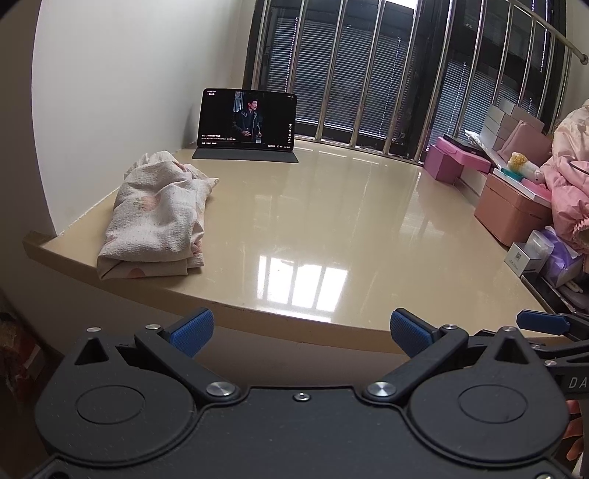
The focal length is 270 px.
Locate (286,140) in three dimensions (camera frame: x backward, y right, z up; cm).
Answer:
(-77.9, -4.5, 30.2)

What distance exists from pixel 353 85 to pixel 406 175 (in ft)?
1.28

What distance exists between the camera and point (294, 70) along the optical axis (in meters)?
0.82

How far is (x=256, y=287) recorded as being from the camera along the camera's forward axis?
317 mm

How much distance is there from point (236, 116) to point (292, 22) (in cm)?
47.0

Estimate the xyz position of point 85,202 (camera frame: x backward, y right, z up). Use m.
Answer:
(-0.375, -0.387, 0.072)

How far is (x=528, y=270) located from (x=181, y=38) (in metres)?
0.96

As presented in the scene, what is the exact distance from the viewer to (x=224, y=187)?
0.53 metres

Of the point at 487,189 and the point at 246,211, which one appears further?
the point at 487,189

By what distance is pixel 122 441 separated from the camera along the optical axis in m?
0.04

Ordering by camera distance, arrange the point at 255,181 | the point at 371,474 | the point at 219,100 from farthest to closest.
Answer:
the point at 219,100
the point at 255,181
the point at 371,474

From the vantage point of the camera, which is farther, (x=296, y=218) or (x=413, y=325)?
(x=296, y=218)

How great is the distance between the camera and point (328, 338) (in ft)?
0.97

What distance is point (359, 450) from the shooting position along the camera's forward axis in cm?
4.1

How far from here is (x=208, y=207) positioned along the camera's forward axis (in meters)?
0.45

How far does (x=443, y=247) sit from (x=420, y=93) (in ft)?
2.41

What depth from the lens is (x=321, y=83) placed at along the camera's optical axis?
0.88 metres
